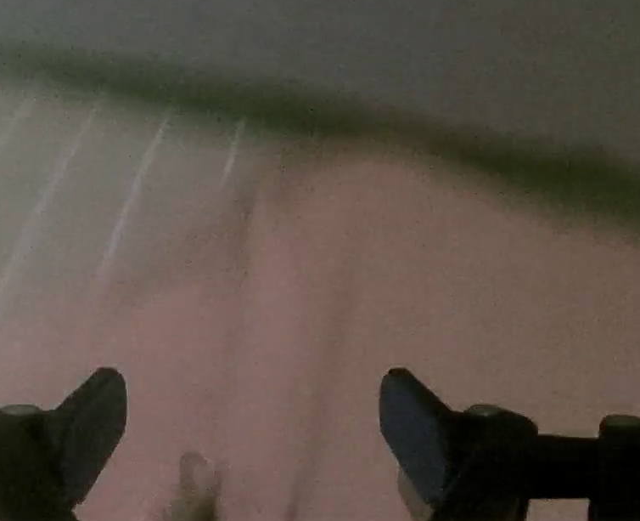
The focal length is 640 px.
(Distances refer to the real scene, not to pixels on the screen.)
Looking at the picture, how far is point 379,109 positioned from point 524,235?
96mm

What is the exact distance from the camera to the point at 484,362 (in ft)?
0.854

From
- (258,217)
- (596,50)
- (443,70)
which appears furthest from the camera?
(258,217)

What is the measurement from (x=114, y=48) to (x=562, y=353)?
25.2 centimetres

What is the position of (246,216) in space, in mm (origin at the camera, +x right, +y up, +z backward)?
(-33, 20, -283)

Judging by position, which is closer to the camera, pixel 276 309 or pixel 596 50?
pixel 596 50

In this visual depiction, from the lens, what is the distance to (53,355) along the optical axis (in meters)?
0.227

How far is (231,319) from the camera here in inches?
9.91

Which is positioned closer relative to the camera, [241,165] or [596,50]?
[596,50]

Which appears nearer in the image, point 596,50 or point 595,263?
point 596,50

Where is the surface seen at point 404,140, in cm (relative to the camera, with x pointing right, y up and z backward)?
(4.4, 6.2, -32.5)

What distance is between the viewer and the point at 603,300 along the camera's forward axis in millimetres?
293

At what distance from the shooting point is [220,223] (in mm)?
278

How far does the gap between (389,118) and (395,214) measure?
1.77 inches

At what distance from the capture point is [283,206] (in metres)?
0.289

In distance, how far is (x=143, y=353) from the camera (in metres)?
0.235

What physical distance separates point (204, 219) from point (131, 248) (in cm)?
3.6

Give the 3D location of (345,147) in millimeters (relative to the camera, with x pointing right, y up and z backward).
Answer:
(13, 57, -319)

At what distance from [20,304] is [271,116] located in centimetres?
15.9

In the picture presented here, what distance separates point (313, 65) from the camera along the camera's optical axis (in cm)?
26.3

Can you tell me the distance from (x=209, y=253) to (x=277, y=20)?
0.101m

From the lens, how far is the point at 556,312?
28.3 centimetres

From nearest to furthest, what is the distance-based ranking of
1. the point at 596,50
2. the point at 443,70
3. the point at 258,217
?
the point at 596,50, the point at 443,70, the point at 258,217
